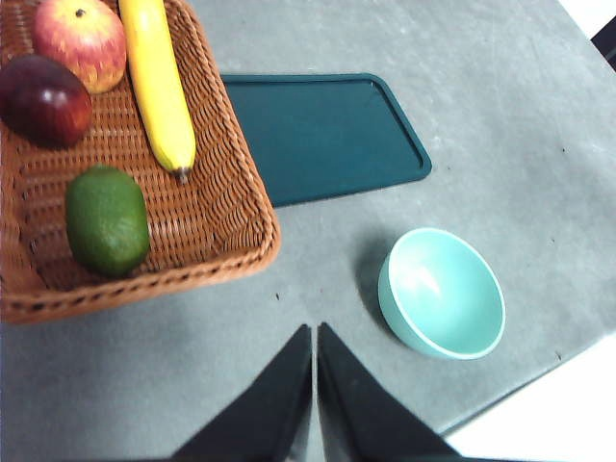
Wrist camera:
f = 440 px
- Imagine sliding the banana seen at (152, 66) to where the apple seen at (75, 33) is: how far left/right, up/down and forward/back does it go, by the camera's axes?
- 4.5 cm left, 1.1 cm up and 3.9 cm back
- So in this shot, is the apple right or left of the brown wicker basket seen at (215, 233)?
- Left
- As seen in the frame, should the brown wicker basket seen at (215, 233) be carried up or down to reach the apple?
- Up
